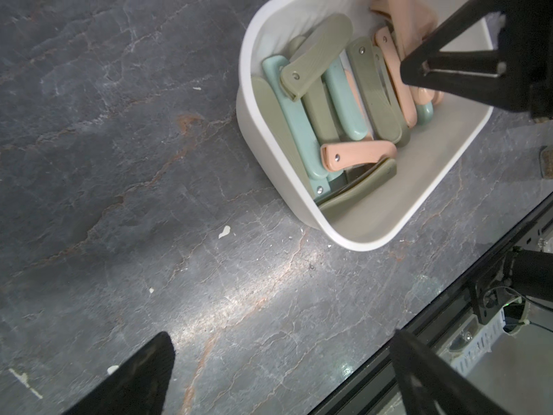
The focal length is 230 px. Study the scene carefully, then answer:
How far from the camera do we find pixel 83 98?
0.498 feet

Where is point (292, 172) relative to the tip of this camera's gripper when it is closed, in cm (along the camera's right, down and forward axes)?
(0.8, -7.1, 4.3)

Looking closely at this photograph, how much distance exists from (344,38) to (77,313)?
275mm

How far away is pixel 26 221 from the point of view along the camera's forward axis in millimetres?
143

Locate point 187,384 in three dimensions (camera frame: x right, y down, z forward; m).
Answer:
(-0.069, 0.129, 0.180)

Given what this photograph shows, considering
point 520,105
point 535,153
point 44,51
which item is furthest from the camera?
point 535,153

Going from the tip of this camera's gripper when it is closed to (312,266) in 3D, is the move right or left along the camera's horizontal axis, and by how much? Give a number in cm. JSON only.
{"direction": "right", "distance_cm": 3.3}

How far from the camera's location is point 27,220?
0.143 metres

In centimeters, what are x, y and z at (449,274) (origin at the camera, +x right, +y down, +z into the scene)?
(23.2, 8.4, 30.4)

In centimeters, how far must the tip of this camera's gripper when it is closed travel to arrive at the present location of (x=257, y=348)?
12.6

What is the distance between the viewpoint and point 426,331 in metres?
0.284

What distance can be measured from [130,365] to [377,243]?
0.151 metres

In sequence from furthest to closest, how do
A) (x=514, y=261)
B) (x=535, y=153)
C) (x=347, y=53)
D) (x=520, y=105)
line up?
1. (x=535, y=153)
2. (x=514, y=261)
3. (x=347, y=53)
4. (x=520, y=105)

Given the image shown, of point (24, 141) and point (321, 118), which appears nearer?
point (24, 141)

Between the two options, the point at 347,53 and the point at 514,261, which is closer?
the point at 347,53

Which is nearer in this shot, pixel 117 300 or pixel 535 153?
pixel 117 300

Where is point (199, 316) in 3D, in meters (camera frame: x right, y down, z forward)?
(-0.060, 0.080, 0.182)

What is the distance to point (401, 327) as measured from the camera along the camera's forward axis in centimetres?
27.1

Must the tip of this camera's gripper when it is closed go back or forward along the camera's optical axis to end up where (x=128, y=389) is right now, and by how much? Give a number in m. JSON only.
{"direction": "back", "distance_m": 0.027}

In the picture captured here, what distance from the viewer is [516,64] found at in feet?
0.381

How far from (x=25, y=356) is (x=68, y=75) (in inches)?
6.47

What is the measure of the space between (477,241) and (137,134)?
0.430 meters

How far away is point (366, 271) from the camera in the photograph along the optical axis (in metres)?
0.248

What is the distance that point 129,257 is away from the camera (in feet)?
0.536

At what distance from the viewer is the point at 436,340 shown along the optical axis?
0.290 meters

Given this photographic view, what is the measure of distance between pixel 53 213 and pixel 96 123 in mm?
59
